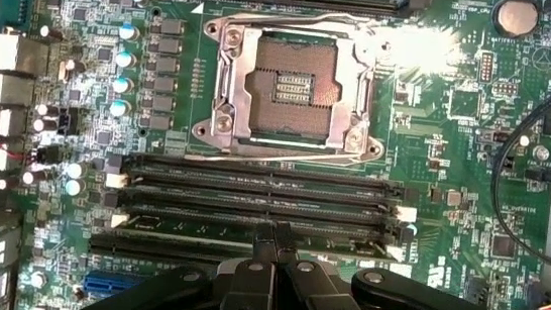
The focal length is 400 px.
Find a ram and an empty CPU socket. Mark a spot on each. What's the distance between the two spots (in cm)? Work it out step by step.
Ram: pixel (175, 225), depth: about 20.5 cm
Empty CPU socket: pixel (289, 80), depth: about 21.4 cm
Offset in the image plane: about 9.7 cm
Depth offset = 21.4 - 20.5 = 0.9 cm
Straight-line distance = sqrt(offset in the image plane^2 + depth offset^2) = sqrt(9.7^2 + 0.9^2) = 9.7 cm
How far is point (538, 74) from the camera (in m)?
0.209
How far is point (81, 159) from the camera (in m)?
0.220
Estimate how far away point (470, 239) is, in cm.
21.0
